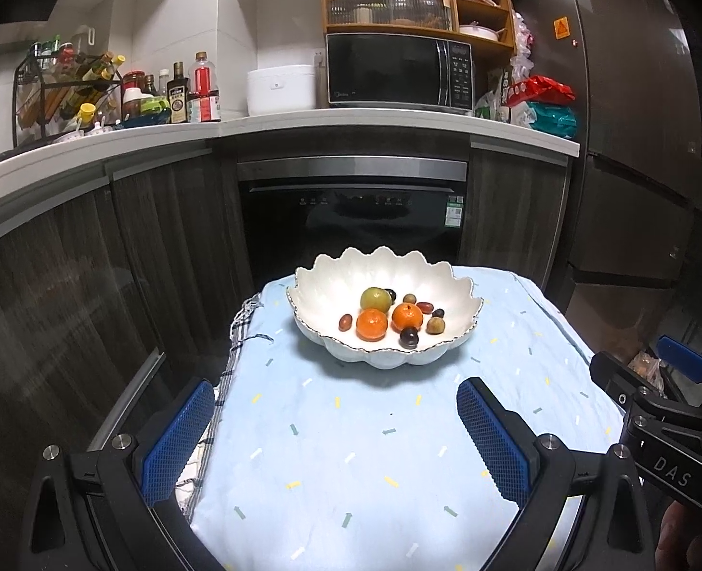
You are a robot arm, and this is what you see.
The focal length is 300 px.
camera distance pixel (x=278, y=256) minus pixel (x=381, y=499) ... 58.8 cm
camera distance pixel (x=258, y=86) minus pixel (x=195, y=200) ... 17.9 cm
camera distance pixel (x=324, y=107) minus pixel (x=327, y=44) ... 21.0 cm
